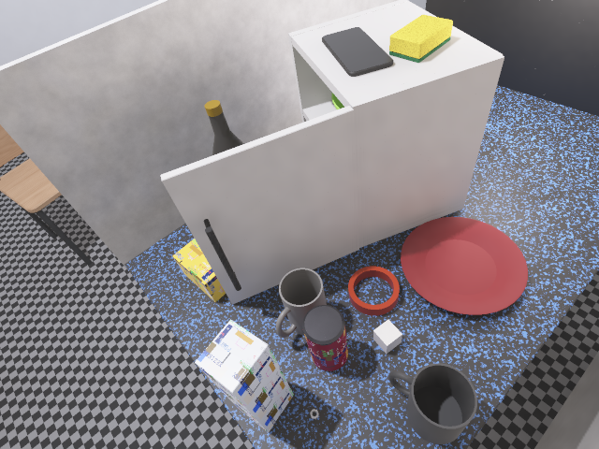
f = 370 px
1. Who's farther from the camera here, the mug at 438,401 or the plate at 464,266? Answer in a sentence.
I'd go with the plate.
2. Who's farther from the camera here, the point at 104,255 or the sponge at 420,37? Answer in a sentence.
I'd go with the point at 104,255.
3. Who's farther from the camera here, the point at 455,232 or the cube at 387,336? Answer in a sentence.
I'd go with the point at 455,232.
4. Who's farther from the camera here, the point at 390,215 or the point at 323,360? Answer in a sentence.
I'd go with the point at 390,215.
5. Who's farther from the camera here, the point at 313,254 or the point at 537,81? Answer in a sentence.
I'd go with the point at 537,81.
6. How much distance lies between the point at 245,254 and the sponge at 420,37, point to point, in centimeters? Answer in a sentence.
They're about 46.0 centimeters apart.
